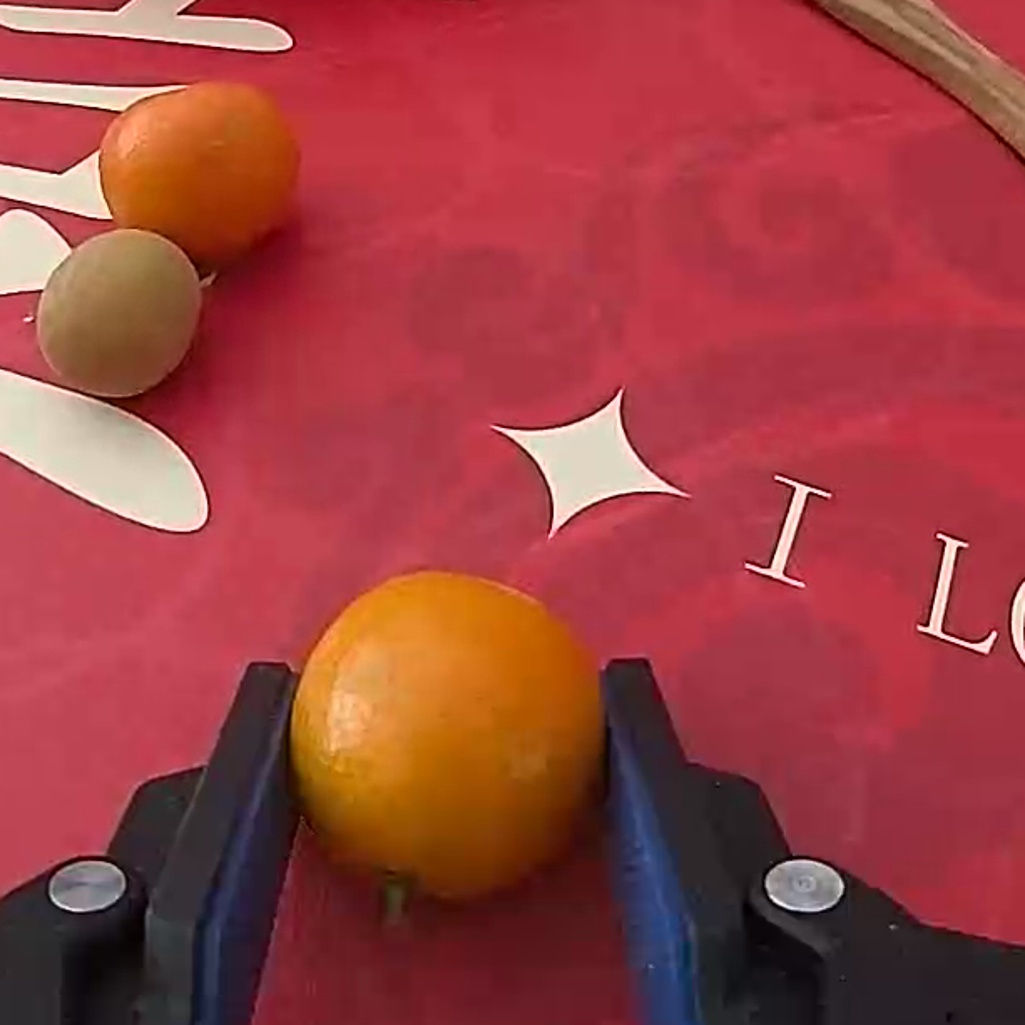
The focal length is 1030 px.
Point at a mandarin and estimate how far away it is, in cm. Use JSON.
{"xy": [452, 713], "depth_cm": 9.7}
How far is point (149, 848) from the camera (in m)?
0.084
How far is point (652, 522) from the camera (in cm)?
14.6
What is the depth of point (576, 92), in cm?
21.5
